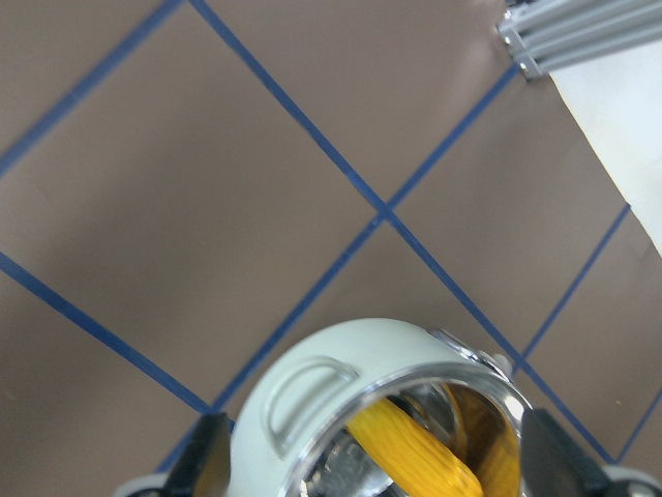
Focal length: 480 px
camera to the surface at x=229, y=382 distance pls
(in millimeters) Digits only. 416
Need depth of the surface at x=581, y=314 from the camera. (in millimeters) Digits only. 570
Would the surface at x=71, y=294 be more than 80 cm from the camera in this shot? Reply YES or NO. NO.
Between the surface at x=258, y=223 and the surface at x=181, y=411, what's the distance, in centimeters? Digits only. 17.1
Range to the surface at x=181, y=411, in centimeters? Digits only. 40.3
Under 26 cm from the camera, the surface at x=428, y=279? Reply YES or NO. NO.
